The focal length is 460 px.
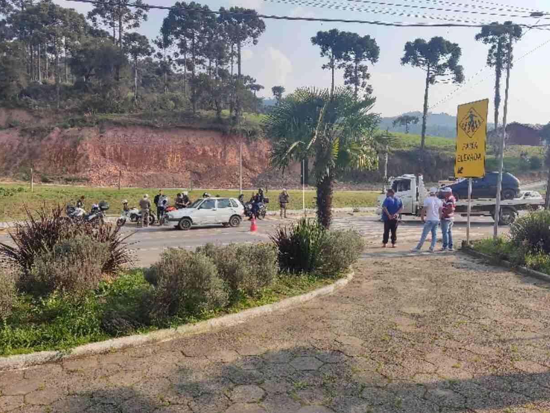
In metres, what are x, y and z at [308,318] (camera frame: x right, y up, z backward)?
(0.44, -1.46, -6.04)

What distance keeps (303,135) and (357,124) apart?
1.29 m

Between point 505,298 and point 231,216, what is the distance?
14666mm

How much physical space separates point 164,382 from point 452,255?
29.6 ft

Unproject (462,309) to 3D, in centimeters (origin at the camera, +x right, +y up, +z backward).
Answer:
(263, -145, -649)

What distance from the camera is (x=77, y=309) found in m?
5.26

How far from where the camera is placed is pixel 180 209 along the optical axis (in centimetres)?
1976

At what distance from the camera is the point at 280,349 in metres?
4.95

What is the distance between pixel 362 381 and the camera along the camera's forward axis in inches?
166

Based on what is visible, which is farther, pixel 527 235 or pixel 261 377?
pixel 527 235

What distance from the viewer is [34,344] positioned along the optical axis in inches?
183

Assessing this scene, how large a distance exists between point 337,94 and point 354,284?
15.6 ft

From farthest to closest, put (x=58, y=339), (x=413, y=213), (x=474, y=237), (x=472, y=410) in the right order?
(x=413, y=213) > (x=474, y=237) > (x=58, y=339) > (x=472, y=410)

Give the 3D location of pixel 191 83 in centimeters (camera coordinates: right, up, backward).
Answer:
(-972, 1425, -5390)

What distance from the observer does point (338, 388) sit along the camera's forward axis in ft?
13.4

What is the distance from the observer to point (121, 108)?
52.0 meters

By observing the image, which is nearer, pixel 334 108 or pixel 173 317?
pixel 173 317

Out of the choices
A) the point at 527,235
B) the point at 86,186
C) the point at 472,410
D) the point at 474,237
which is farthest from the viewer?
the point at 86,186

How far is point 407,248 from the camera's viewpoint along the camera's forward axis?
12.9 meters

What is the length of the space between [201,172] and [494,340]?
149 ft

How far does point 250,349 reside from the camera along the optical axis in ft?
16.3

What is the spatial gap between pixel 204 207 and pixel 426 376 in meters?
16.5

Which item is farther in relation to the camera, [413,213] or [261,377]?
[413,213]
